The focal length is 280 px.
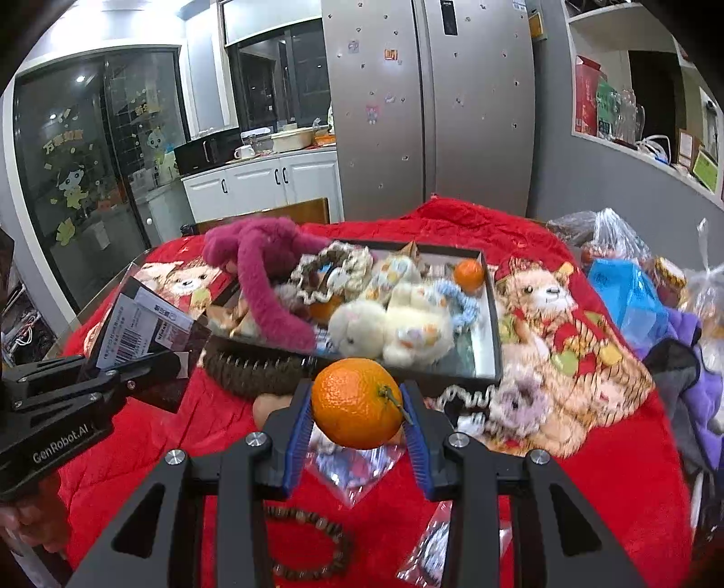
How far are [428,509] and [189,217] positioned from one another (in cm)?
255.6

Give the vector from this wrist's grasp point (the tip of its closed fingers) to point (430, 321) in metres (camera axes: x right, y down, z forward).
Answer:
(0.056, -0.029, 0.080)

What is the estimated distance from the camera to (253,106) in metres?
1.680

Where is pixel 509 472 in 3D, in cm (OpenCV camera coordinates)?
(4.6, 4.9, 6.5)

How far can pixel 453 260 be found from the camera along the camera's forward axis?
35.4 centimetres

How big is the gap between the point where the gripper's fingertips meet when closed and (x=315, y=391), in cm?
2.9

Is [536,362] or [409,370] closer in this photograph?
[409,370]

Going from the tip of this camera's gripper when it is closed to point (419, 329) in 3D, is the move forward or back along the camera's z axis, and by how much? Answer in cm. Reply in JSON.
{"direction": "forward", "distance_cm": 7.5}

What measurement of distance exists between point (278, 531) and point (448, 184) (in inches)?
50.35

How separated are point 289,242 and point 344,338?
13.2 centimetres

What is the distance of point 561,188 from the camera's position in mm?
797

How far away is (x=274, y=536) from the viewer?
14.3cm

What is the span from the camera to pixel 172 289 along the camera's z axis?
16.09 inches

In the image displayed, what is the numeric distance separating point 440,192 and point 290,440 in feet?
4.137

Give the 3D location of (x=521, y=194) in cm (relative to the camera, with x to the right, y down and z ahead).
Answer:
(75.7, -54.0, 102.8)

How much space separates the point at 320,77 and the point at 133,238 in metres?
1.786

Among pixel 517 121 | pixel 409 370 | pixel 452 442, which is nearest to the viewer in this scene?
pixel 452 442

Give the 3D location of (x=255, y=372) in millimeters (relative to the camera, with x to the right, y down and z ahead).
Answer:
(-86, 52, 223)

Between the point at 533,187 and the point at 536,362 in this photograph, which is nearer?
the point at 536,362

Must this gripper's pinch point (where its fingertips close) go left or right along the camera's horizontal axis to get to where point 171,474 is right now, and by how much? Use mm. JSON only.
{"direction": "left", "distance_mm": 53}

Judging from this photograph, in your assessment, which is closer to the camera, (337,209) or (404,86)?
(404,86)

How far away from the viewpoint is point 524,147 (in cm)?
88.4

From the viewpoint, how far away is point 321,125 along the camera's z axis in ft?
5.265

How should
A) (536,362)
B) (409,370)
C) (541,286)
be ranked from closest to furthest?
(409,370), (536,362), (541,286)

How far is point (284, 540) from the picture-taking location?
141 millimetres

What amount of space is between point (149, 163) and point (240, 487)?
261.3 cm

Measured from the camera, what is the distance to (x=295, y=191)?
64.74 inches
